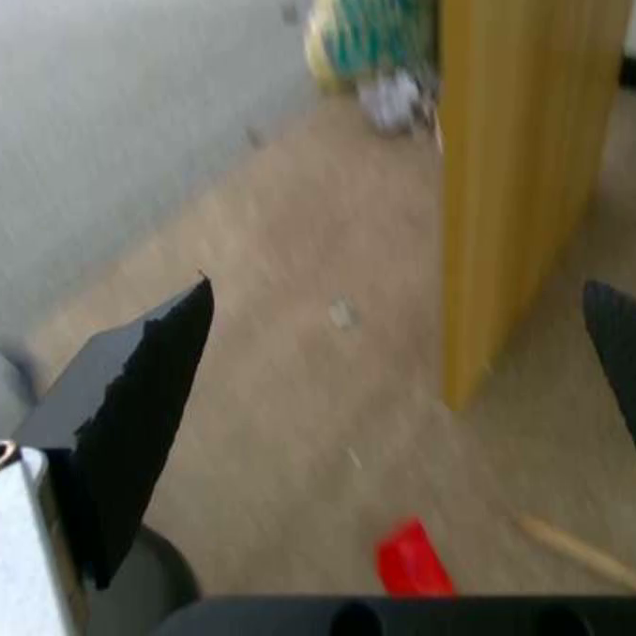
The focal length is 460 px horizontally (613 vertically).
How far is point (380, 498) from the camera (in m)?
0.494
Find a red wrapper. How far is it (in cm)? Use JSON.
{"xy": [414, 555], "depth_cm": 43.1}
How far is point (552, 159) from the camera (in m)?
0.485
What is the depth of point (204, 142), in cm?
104.4
